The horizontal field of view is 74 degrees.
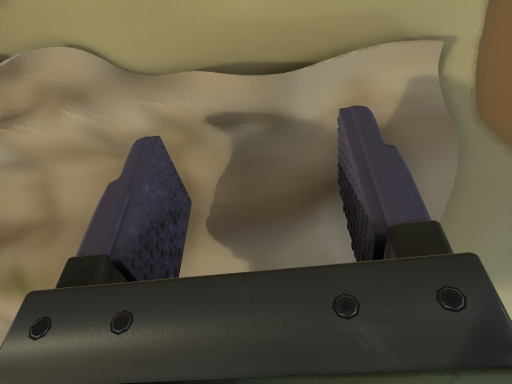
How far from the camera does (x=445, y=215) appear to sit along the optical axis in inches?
6.74

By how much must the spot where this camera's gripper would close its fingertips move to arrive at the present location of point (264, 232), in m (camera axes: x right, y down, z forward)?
(0.004, 0.029, 0.013)

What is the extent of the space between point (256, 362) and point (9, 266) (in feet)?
0.534

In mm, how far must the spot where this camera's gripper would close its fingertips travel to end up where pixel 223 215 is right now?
33

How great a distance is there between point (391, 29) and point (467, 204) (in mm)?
93

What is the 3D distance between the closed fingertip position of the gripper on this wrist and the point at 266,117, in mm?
32

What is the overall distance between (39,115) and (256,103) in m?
0.098

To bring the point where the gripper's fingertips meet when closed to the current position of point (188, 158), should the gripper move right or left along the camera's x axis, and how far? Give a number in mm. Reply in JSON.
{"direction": "left", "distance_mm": 34}

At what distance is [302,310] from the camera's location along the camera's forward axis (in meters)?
0.061

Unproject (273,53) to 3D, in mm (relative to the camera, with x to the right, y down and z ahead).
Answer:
(8, -64, 155)

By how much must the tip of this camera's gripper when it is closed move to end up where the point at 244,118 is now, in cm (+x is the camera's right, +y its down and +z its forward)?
(-0.5, -2.1, 2.0)

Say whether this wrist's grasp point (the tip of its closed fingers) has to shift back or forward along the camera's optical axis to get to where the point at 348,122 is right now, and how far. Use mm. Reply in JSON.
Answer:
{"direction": "back", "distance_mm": 24}

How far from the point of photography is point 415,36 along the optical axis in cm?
14.8

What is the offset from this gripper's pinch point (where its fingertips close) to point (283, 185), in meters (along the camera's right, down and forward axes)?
(0.013, 0.009, 0.021)

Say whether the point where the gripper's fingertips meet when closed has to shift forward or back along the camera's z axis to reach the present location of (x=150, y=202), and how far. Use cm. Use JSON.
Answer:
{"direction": "back", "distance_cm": 2.5}

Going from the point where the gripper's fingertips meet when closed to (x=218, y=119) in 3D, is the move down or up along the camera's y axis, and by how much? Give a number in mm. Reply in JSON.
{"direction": "up", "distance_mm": 19}

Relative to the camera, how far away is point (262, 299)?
64 mm

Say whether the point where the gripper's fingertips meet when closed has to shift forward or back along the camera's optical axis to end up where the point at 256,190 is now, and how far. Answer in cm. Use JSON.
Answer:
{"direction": "forward", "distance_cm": 2.4}

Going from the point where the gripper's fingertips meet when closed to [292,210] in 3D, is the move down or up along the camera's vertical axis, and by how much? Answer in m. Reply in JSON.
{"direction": "down", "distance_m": 0.020}

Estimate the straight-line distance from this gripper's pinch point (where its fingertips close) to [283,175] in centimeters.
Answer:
2.9
